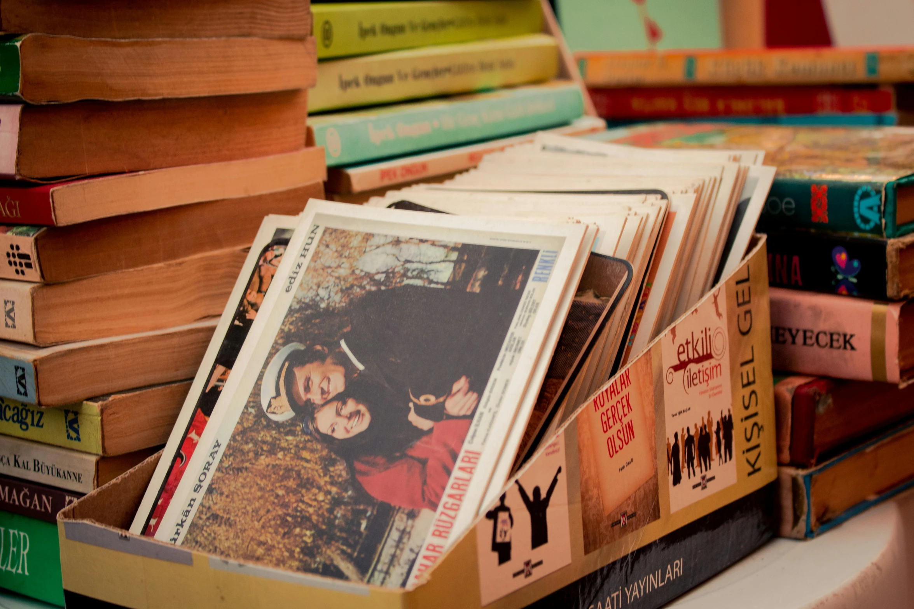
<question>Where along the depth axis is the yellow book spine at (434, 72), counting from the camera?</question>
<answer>77.1 centimeters</answer>
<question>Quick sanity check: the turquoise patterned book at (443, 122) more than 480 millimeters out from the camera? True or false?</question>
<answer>true</answer>
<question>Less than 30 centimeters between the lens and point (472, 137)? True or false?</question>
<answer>false</answer>
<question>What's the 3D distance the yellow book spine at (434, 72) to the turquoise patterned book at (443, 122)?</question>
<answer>4.2 centimeters</answer>
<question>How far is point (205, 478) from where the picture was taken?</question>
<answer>54.7 centimeters</answer>
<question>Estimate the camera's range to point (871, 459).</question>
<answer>64.2 centimeters</answer>
